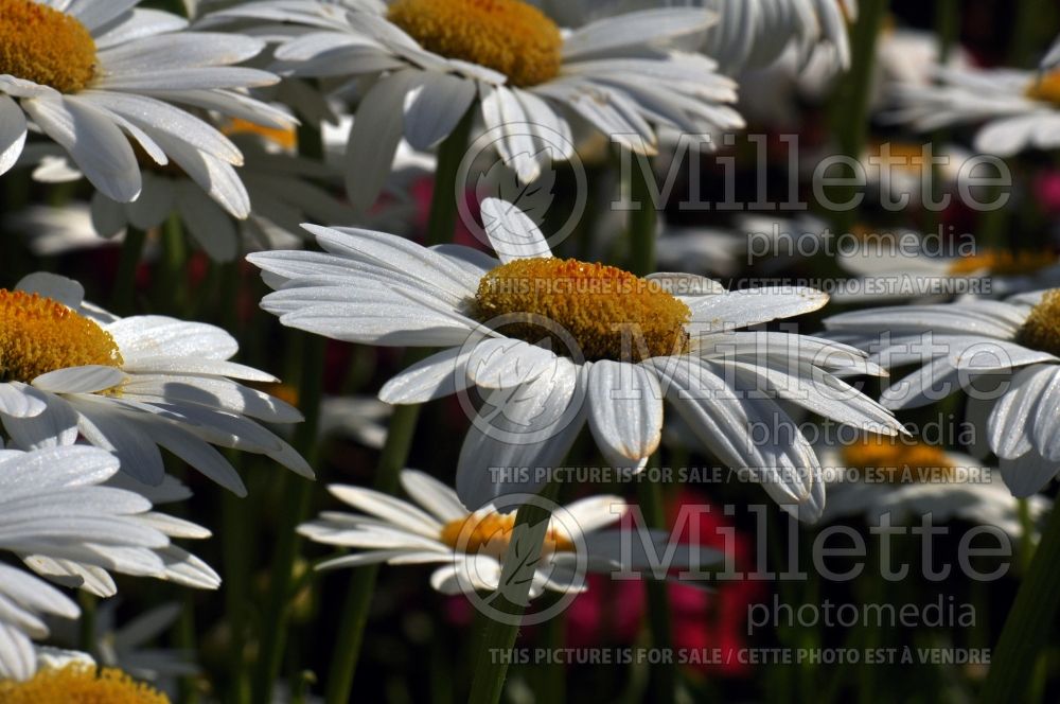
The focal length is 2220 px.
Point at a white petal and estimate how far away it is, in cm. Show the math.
Pixel: (624, 409)
Endpoints: (613, 362), (638, 461)
Apparent span = sqrt((638 - 613)**2 + (461 - 362)**2) = 102 px
Physical span ~ 1.2 cm
Depth = focal length * physical span / apparent span = 2220 * 1.2 / 102 = 26.1 cm
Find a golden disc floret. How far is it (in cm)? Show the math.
Pixel: (584, 309)
Endpoints: (478, 287), (686, 332)
Apparent span = sqrt((686 - 478)**2 + (332 - 287)**2) = 213 px
Physical span ~ 2.6 cm
Depth = focal length * physical span / apparent span = 2220 * 2.6 / 213 = 27.1 cm
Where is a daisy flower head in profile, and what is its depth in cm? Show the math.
Pixel: (577, 353)
Endpoints: (248, 258), (895, 422)
Apparent span = sqrt((895 - 248)**2 + (422 - 258)**2) = 667 px
Physical span ~ 8.1 cm
Depth = focal length * physical span / apparent span = 2220 * 8.1 / 667 = 27.0 cm
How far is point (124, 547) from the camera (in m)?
0.236
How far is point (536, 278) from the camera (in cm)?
27.7
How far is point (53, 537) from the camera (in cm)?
23.1
